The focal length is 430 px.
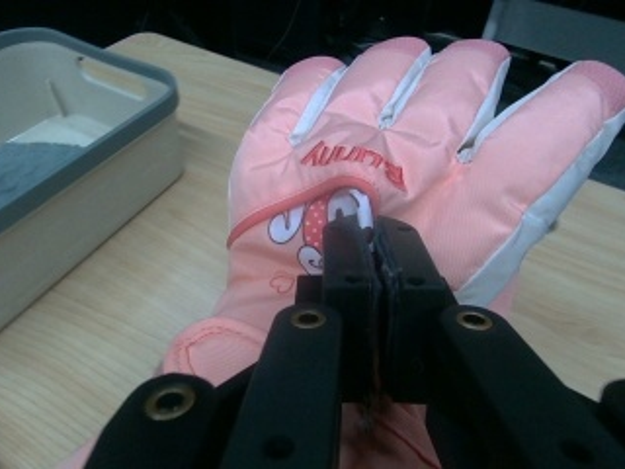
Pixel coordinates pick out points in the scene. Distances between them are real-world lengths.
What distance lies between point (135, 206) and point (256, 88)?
22.6cm

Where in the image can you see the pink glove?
[418,147]

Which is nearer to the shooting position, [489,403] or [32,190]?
[489,403]

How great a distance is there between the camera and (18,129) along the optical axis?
421mm

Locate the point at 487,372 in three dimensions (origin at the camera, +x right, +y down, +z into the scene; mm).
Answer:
(25, 19, 59)

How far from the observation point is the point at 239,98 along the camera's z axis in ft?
1.597

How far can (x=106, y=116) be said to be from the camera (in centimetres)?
42.4

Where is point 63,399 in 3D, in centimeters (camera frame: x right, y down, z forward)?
(-15.2, 10.1, 26.1)

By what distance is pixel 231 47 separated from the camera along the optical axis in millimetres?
1494

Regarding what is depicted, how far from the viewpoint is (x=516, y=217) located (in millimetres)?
123

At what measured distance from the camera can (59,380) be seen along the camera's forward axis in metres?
0.269

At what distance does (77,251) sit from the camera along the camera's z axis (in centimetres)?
31.6

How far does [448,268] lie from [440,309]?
4.7 cm

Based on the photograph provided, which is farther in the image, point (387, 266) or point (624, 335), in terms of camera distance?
point (624, 335)

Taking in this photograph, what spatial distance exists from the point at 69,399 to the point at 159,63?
1.366 feet

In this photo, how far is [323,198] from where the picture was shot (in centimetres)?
12.6

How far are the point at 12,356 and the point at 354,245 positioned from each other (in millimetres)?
285

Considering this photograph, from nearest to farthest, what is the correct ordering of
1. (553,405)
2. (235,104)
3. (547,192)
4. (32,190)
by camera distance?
(553,405), (547,192), (32,190), (235,104)
